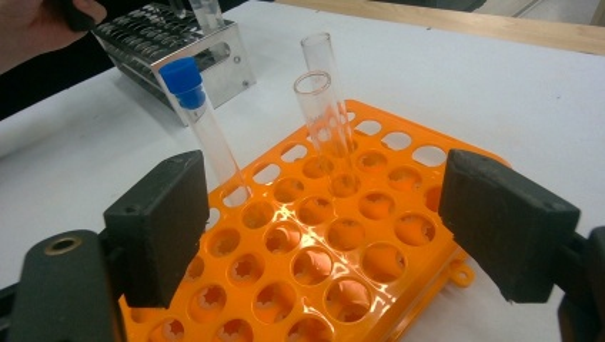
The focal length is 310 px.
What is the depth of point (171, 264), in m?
0.076
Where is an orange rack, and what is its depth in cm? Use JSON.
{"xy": [320, 267], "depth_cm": 14.4}
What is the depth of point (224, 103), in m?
0.359
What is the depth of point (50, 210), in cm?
29.2
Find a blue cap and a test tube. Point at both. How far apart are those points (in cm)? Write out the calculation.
Blue cap: pixel (179, 73), depth: about 13.3 cm
Test tube: pixel (316, 96), depth: about 11.8 cm
Gap in the image plane: about 6.0 cm
Depth gap = 13.3 - 11.8 = 1.5 cm
Distance = sqrt(gap in the image plane^2 + depth gap^2) = sqrt(6.0^2 + 1.5^2) = 6.2 cm
